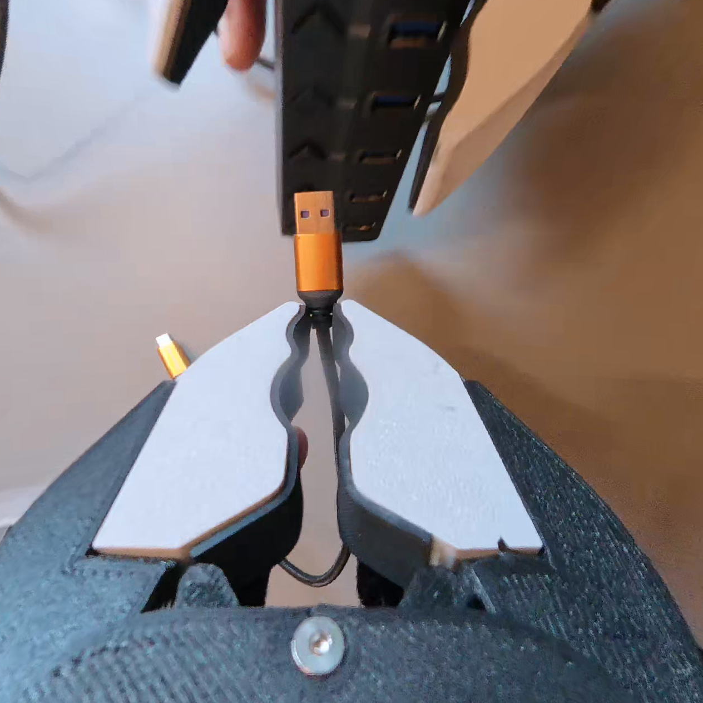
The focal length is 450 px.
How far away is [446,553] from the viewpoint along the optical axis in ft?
0.215

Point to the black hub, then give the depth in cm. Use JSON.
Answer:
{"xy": [365, 36], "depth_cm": 11.1}

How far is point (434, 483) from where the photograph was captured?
0.075 meters

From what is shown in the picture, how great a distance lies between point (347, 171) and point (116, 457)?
12.2cm

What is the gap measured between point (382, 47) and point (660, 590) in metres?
0.126

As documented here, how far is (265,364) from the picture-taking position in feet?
0.325

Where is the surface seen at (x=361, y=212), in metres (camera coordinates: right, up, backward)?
(0.003, 0.057, -0.181)

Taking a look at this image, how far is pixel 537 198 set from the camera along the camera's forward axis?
0.229 m

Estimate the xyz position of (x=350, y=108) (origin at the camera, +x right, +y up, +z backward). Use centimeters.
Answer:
(-0.1, 7.3, -13.1)

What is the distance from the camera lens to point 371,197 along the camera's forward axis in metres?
0.174

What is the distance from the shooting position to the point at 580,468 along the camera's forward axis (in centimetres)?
24.4

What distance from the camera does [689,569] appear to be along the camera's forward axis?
24.6 centimetres

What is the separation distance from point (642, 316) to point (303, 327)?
19.4 cm

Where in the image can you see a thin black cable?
(331, 389)

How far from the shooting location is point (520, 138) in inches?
8.90

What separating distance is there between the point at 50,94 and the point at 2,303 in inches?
4.89
